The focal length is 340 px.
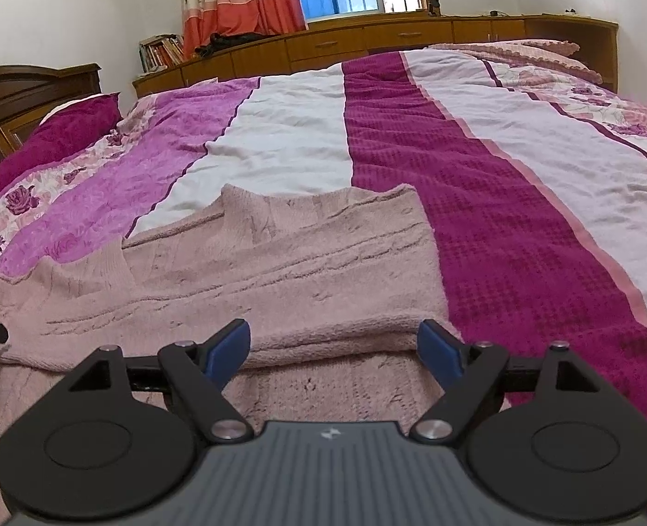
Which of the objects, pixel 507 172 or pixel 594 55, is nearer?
pixel 507 172

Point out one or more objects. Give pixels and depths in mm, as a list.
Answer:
- dusty-pink knit sweater (297, 270): 258 mm

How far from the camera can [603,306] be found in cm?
17.0

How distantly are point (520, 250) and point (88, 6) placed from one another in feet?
9.785

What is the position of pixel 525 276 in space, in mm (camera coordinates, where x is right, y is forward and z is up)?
(141, 214, -11)

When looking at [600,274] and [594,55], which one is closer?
[600,274]

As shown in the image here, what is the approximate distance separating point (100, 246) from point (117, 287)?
17.9 cm

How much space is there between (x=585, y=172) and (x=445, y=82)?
2.136 feet

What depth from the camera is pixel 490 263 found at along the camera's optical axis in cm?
23.6

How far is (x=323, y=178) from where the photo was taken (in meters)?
0.434

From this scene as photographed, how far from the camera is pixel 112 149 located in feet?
3.865

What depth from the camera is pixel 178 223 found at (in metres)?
0.407

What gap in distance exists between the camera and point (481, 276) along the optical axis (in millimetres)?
228

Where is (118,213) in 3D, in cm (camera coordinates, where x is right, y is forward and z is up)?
(-34.9, 51.4, 7.9)

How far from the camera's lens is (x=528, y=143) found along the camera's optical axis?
400 millimetres

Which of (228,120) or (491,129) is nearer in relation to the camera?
(491,129)

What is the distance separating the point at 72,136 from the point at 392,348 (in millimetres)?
1497

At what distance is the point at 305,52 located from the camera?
2.229 metres
